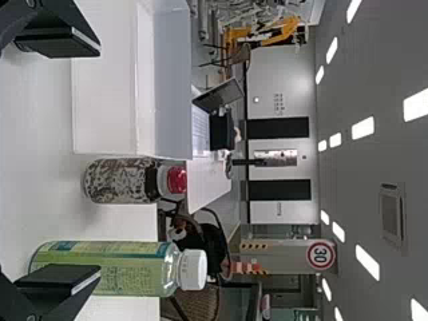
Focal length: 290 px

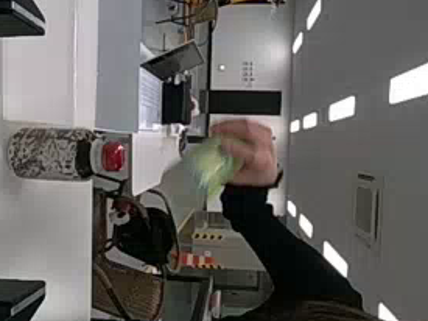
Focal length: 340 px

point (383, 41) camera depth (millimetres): 3682
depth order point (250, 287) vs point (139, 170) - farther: point (250, 287)
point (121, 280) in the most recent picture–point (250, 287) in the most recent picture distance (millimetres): 5981
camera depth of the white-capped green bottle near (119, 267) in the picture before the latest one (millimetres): 294
